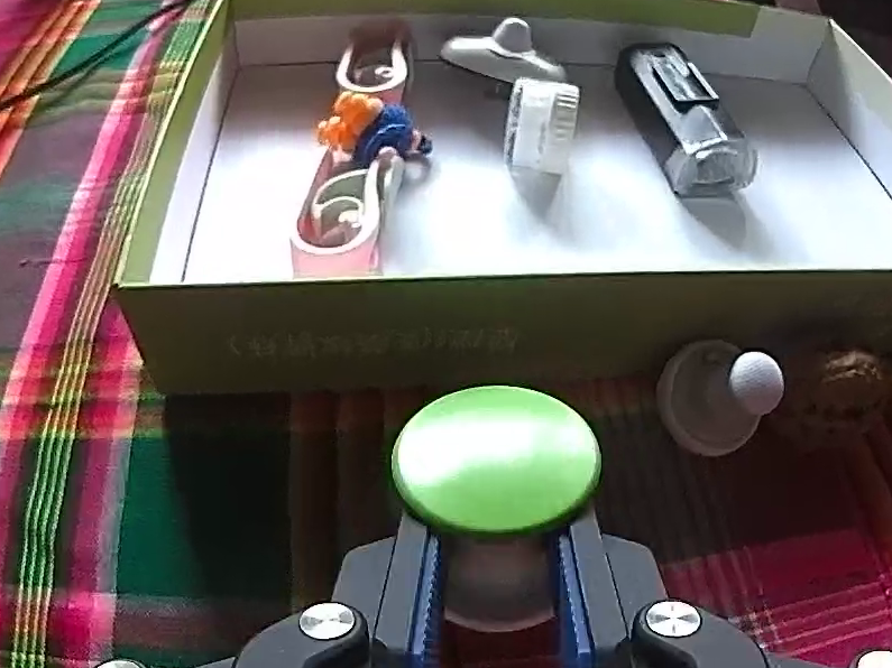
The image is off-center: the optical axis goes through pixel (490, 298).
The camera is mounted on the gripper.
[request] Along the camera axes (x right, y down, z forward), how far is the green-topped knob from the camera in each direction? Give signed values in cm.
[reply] -0.1, 2.3, 10.3
